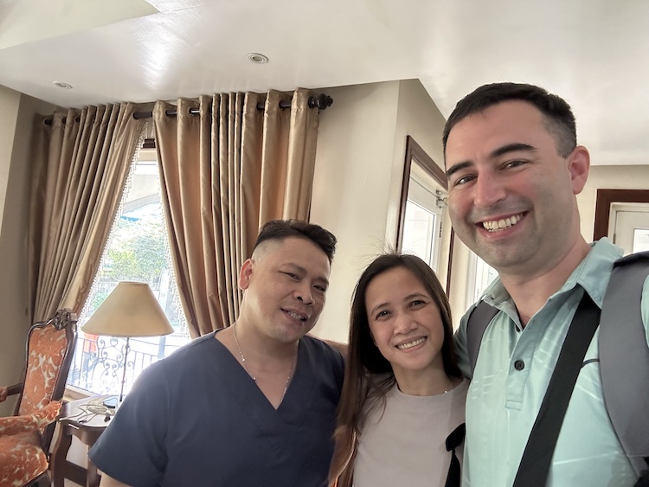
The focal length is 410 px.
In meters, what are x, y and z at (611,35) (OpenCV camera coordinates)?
(1.05, -0.77, 1.52)

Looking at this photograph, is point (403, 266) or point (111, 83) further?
point (111, 83)

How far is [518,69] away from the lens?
1821 millimetres

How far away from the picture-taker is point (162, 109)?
2.59 meters

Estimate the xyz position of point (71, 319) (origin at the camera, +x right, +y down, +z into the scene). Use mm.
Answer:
(-1487, 447, 2430)

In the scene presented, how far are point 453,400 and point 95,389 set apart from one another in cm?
290

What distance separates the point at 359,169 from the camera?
2164mm

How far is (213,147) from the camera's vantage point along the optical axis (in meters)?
2.40

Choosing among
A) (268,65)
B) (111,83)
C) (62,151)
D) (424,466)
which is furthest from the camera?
(62,151)

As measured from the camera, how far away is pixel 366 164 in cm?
214

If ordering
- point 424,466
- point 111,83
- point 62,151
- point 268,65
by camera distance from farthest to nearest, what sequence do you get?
point 62,151 → point 111,83 → point 268,65 → point 424,466

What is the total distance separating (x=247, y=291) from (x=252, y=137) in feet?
3.99

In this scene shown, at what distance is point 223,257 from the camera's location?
233 cm

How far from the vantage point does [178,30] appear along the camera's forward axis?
1.77m

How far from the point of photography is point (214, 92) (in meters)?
2.40

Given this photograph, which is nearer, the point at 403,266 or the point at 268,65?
the point at 403,266

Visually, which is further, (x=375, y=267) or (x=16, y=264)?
(x=16, y=264)

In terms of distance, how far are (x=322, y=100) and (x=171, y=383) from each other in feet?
5.29

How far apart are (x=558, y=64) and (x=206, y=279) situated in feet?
6.62

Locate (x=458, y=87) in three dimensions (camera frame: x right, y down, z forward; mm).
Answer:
(676, -788, 2092)

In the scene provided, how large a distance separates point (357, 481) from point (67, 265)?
2614 millimetres

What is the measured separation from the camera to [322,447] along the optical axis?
3.91 feet

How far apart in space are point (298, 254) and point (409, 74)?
1.15m
